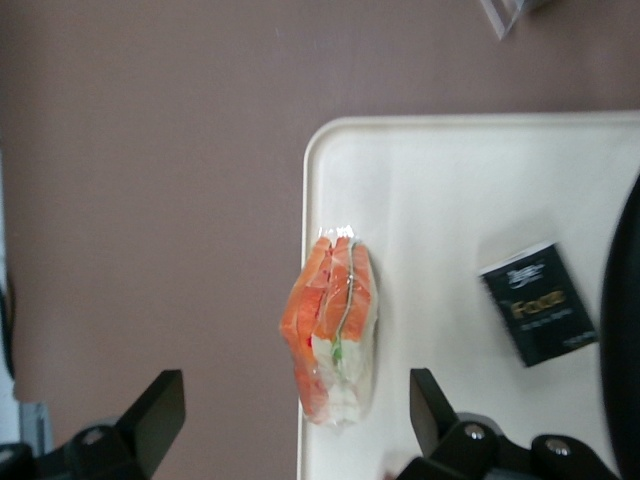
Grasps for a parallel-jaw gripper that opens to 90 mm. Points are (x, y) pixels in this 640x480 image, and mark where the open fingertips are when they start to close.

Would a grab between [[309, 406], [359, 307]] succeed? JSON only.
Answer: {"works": false, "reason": "finger_hits_object"}

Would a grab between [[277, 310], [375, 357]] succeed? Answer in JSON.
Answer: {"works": true}

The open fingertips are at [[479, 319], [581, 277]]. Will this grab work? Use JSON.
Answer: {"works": true}

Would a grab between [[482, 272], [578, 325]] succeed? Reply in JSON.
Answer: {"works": false, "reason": "too_narrow"}

